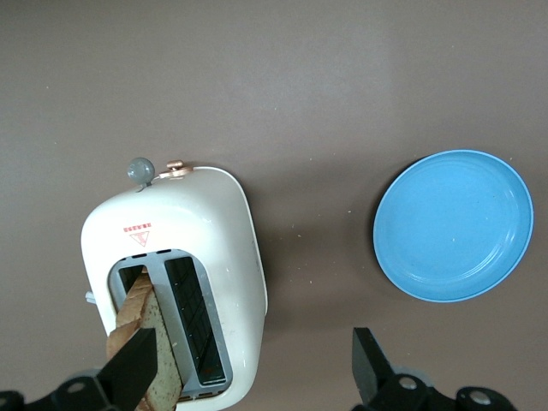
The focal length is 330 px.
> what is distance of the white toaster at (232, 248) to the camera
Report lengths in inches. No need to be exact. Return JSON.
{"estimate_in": 12}
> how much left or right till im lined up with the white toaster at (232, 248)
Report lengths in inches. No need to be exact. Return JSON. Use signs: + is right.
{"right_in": -1}
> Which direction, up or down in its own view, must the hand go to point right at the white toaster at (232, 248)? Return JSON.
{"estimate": "up"}
